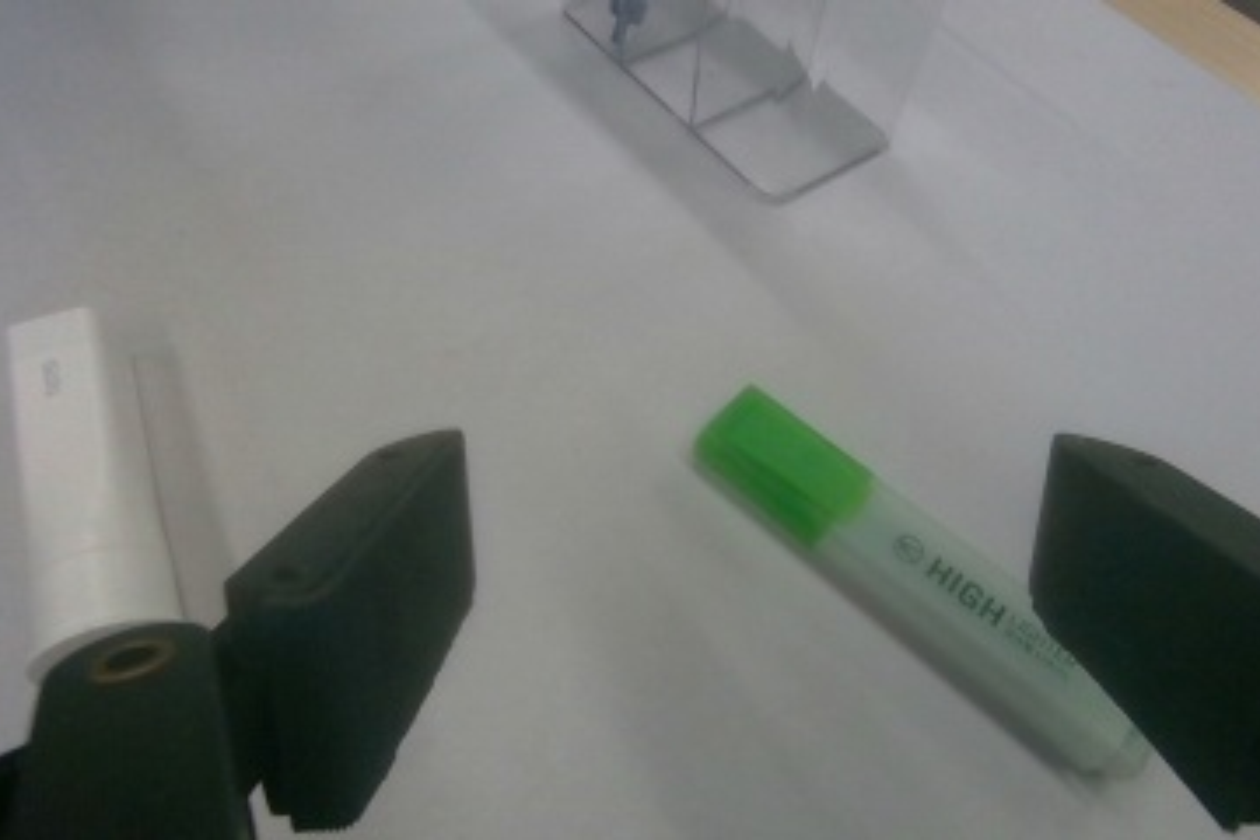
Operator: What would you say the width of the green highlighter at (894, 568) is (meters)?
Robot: 0.027 m
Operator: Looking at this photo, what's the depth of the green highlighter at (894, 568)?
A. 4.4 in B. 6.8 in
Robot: B. 6.8 in
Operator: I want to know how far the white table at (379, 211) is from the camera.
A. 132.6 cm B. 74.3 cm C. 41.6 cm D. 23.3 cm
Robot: D. 23.3 cm
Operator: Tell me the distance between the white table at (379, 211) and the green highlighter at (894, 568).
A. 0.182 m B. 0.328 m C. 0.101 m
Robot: A. 0.182 m
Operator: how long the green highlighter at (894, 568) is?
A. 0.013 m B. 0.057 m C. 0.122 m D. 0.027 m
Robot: C. 0.122 m
